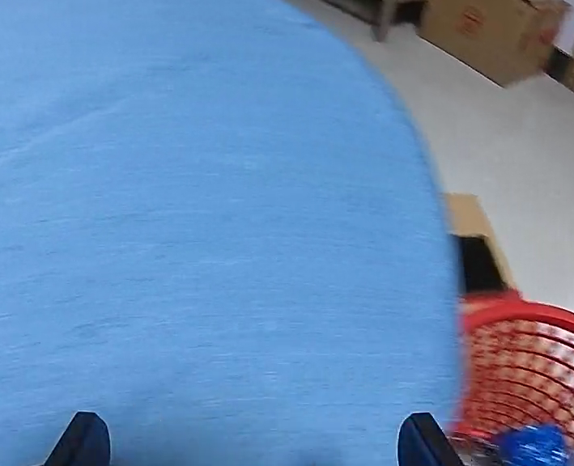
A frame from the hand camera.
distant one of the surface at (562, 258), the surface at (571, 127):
surface at (571, 127)
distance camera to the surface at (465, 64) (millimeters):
1876
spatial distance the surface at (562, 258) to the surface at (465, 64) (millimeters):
1023
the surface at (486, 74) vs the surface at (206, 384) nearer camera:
surface at (206, 384)
